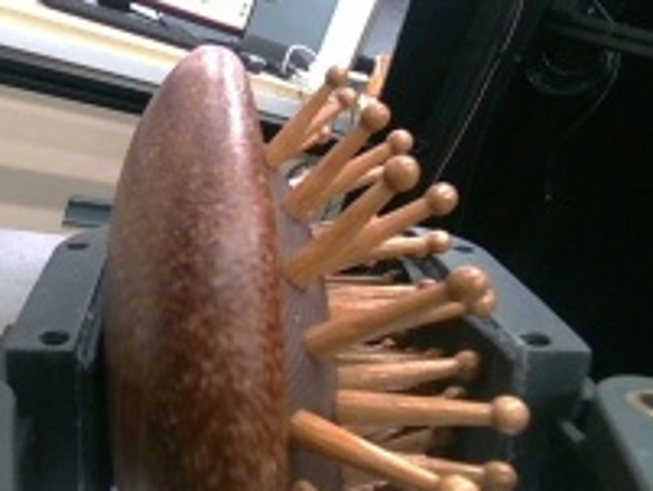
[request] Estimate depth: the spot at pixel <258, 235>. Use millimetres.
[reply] 72 millimetres.
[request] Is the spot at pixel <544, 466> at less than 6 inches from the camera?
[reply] Yes.
